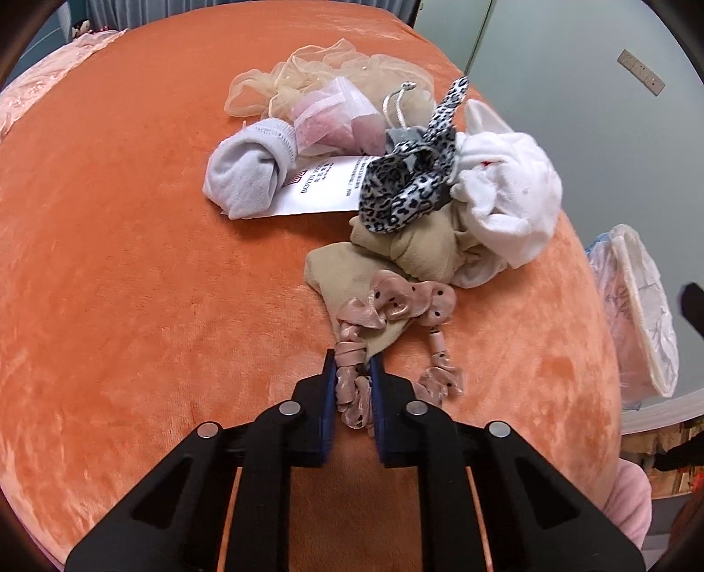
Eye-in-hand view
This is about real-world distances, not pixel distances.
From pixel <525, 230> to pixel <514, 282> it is 7.5 cm.
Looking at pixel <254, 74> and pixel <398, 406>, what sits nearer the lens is pixel <398, 406>.
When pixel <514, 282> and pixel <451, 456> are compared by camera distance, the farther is pixel <514, 282>.
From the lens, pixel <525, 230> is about 10.6 cm away.
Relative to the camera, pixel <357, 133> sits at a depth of 13.9 cm.
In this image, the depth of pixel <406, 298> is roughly 11.7 cm.
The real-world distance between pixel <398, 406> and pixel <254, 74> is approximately 26.6 cm.
